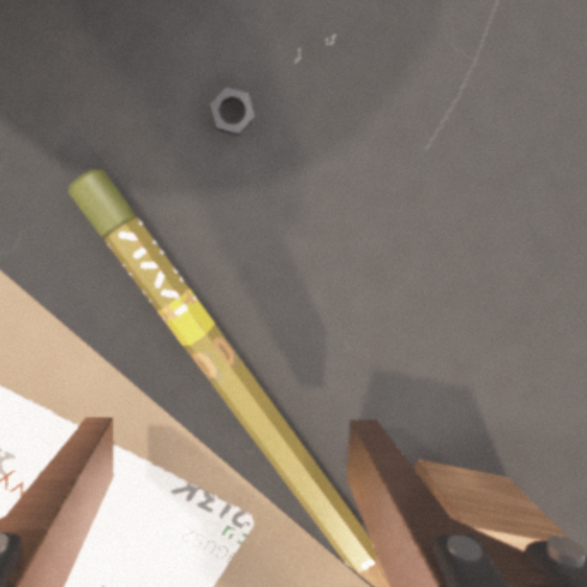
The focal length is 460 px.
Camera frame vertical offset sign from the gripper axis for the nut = up
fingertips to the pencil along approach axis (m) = 0.007
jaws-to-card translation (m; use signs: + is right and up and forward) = -0.028, -0.033, 0.016
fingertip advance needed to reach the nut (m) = 0.012
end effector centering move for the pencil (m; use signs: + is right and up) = -0.002, 0.017
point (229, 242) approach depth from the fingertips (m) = 0.016
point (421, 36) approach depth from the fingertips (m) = 0.017
